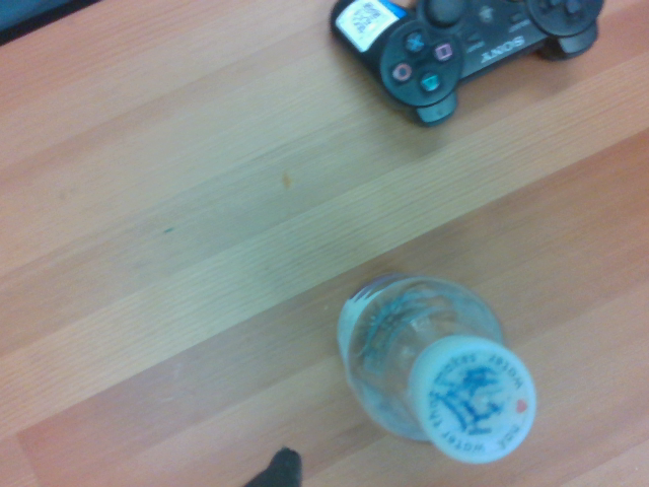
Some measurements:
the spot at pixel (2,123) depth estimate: 378 millimetres
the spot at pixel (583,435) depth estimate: 382 millimetres
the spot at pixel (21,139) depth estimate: 378 millimetres
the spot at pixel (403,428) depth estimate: 247 millimetres
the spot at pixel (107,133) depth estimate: 380 millimetres
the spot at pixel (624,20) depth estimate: 401 millimetres
